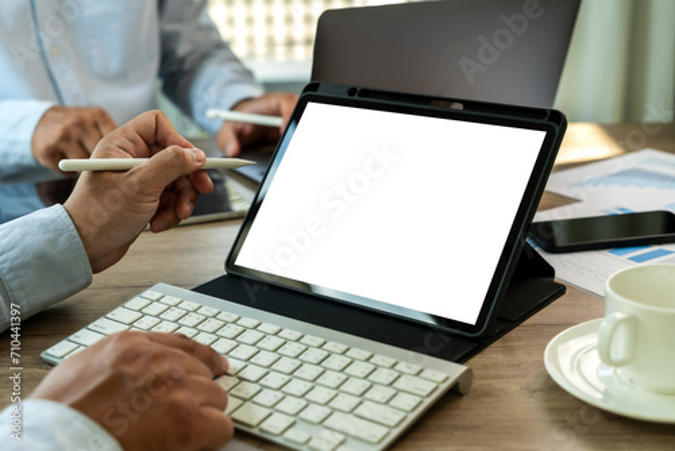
Q: How far from the stylus pen near (139, 161) is the tablet near (398, 203) in centimeters? Answer in JSON.
A: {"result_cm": 21.3}
Q: From this vantage point, how far off is the point at (72, 255) in centimeters? Answer in JSON.
A: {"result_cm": 86.4}
Q: What's the z-distance of the tablet near (398, 203) from the camera in centimeters? Answer in JSON.
A: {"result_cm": 82.4}
